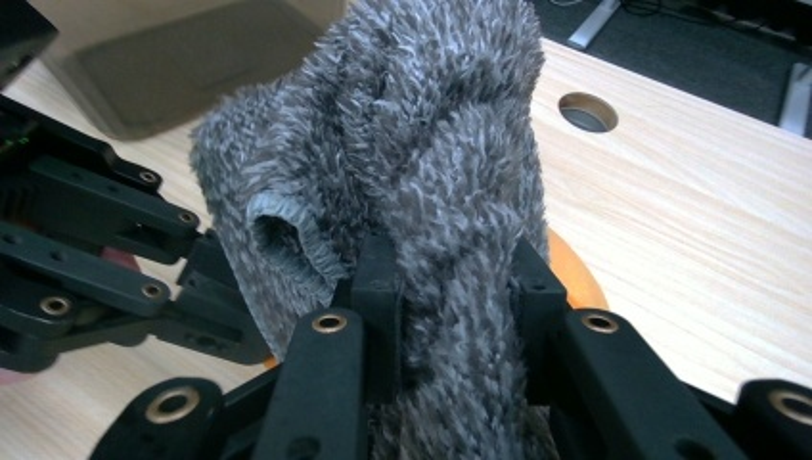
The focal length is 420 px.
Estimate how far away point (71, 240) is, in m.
0.143
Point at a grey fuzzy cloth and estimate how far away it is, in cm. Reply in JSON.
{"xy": [382, 140], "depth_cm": 8.6}
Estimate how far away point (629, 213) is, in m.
0.284
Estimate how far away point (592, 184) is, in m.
0.296
